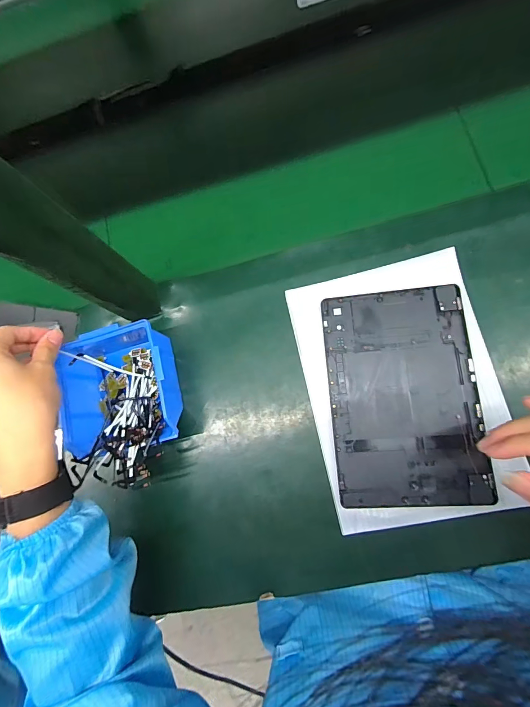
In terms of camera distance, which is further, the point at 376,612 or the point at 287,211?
the point at 287,211

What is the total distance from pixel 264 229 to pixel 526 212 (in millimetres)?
313

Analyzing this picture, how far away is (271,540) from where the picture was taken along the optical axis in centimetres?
37.6

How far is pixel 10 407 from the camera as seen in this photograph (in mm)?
288

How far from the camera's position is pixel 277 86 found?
536 millimetres

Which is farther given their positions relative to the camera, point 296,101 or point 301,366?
point 296,101

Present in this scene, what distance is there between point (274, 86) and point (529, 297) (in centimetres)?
48.3

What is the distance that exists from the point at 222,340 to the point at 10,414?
0.22 metres

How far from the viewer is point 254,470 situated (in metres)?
0.39

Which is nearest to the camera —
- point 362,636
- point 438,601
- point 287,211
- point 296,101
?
point 362,636

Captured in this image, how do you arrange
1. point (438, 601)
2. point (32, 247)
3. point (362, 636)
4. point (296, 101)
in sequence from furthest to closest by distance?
1. point (296, 101)
2. point (438, 601)
3. point (362, 636)
4. point (32, 247)

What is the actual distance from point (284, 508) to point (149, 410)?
19.3cm

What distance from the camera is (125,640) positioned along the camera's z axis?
0.29 metres

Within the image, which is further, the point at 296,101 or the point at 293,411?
the point at 296,101

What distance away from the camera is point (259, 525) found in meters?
0.38

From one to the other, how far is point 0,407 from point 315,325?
31.7cm

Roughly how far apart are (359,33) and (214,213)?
34.5 cm

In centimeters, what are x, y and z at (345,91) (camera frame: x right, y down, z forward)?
(13.3, -43.0, 55.7)

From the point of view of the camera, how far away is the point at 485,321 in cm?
37.1

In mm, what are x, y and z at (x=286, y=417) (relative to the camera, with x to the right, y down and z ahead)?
(25, 76, 398)

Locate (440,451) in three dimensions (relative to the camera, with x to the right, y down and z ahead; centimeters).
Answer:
(18.5, 10.3, 35.8)

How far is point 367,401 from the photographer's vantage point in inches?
15.10

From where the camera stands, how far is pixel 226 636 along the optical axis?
3.295 ft
